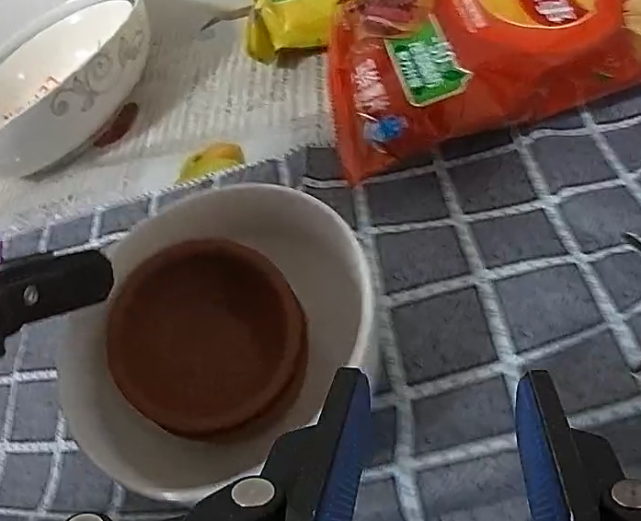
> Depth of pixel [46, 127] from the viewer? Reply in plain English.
The camera is separated from pixel [46, 127] by 33.3 centimetres.
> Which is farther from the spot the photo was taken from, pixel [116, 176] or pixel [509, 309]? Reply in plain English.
Between pixel [116, 176] and pixel [509, 309], the object deeper in the scene is pixel [116, 176].
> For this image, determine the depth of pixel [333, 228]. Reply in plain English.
The depth of pixel [333, 228] is 19.7 centimetres.
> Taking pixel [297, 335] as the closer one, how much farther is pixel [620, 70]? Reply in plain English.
Along the optical axis, pixel [620, 70] is offset behind pixel [297, 335] by 4.3 centimetres.
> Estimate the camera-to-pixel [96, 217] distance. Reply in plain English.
Looking through the camera, pixel [96, 217] is about 32.4 centimetres away.
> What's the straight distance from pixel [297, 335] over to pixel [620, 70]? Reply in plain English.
Straight-line distance, pixel [297, 335] to pixel [620, 70]: 19.6 centimetres.
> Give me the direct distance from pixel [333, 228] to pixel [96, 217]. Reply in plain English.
Pixel [333, 228] and pixel [96, 217] are 19.0 centimetres apart.
